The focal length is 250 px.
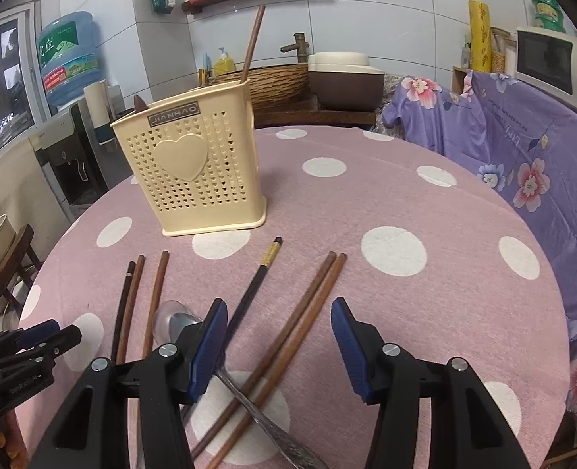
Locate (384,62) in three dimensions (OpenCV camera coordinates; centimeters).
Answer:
(44.9, -79.0, 84.9)

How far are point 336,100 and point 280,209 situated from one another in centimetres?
51.0

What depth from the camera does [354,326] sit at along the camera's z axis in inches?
3.65

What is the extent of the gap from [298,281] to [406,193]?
199 millimetres

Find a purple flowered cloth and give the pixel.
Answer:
(516,142)

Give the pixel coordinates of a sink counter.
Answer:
(311,99)

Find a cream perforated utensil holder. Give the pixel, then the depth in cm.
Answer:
(195,174), 22.4 cm

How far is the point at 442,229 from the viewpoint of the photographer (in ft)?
0.787

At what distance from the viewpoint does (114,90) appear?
26.02 inches

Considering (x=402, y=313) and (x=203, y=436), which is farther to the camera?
(x=402, y=313)

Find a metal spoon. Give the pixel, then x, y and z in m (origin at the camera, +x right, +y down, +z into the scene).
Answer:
[271,427], at (-0.009, 0.120, 0.117)

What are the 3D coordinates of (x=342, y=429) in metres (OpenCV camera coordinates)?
(0.035, 0.121, 0.114)

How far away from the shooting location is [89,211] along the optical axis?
1.213ft

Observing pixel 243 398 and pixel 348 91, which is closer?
pixel 243 398

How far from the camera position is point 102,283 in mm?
223

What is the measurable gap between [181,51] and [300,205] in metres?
1.095

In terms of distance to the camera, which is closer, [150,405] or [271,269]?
[150,405]

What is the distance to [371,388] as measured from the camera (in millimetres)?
63

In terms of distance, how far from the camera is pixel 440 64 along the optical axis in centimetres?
77.8

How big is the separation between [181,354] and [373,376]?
6.7 centimetres

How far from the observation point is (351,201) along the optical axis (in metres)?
0.293
